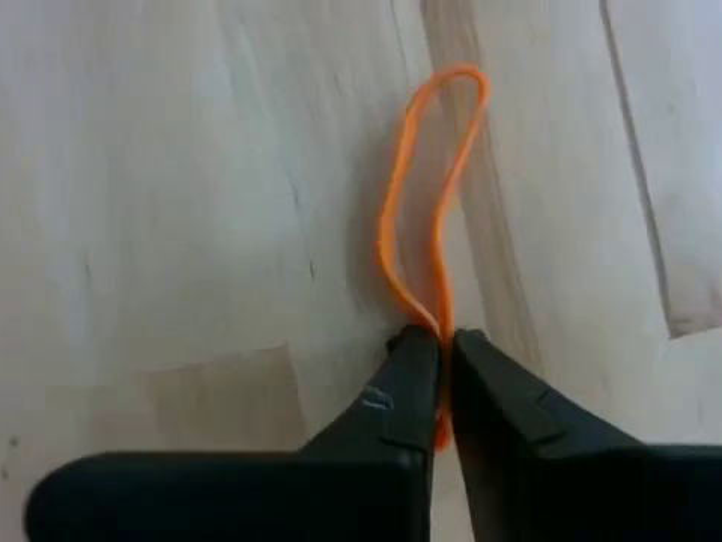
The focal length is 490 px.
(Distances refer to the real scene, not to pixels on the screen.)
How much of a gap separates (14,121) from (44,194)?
1.5 centimetres

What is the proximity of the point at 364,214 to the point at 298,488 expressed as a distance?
0.073 metres

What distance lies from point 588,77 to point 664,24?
23 mm

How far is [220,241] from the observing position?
0.100 meters

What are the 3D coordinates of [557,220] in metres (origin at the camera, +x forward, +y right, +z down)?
(0.104, 0.043, -0.011)

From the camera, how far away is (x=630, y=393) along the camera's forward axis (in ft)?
0.343

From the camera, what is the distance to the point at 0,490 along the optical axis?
3.82 inches

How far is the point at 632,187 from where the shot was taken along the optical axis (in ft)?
0.345

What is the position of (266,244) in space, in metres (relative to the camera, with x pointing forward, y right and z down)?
(0.100, -0.019, -0.005)

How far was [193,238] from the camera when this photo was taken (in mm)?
100

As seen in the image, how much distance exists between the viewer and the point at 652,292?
0.345ft

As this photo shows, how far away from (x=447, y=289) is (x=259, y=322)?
0.128ft

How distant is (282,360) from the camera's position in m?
0.100

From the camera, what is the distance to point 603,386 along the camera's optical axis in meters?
0.104
